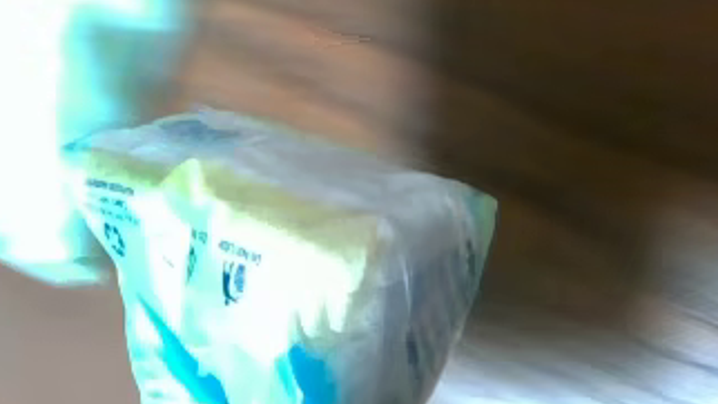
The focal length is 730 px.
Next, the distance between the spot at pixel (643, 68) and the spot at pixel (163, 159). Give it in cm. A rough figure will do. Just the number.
7
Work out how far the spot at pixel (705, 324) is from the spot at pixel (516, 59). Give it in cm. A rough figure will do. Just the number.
5
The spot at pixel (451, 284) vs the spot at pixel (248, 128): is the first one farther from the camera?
no
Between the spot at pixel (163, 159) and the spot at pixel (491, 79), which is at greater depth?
spot at pixel (491, 79)
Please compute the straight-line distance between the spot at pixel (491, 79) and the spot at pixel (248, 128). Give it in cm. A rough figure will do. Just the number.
4
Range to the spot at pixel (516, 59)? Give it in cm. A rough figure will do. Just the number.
12
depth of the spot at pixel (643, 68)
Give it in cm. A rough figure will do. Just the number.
11
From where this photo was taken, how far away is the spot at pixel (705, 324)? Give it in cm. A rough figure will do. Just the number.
11
